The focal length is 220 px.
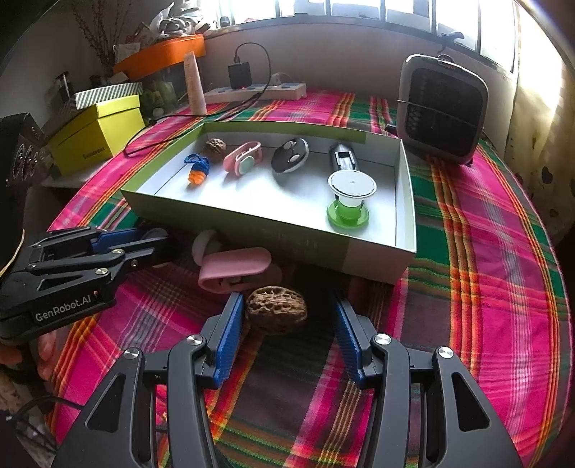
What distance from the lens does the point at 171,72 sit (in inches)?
15.86

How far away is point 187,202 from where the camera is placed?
13.8 cm

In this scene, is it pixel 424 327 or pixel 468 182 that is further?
pixel 468 182

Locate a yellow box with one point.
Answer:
(97,133)

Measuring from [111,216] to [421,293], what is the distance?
315mm

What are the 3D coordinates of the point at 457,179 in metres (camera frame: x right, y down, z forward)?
(0.209, -0.076, 0.201)

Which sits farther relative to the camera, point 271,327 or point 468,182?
point 468,182

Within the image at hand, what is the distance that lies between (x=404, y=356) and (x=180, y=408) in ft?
0.25

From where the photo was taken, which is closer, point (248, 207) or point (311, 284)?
point (311, 284)

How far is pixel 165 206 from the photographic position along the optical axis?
15.3cm

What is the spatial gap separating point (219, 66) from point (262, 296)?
709 millimetres

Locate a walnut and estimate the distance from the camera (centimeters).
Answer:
[276,309], 10.3 centimeters

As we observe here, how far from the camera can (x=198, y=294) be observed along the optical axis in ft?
0.45

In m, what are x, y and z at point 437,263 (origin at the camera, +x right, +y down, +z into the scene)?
(0.112, 0.016, 0.136)

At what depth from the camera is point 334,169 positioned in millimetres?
185

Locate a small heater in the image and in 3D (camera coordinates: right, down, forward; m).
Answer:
(442,110), at (0.185, -0.155, 0.178)

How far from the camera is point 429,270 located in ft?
0.44

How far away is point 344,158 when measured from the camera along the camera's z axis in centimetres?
18.3

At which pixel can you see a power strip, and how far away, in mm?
(251, 90), 405 mm

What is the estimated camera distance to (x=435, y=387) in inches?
1.98

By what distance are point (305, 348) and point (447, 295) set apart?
0.341 feet
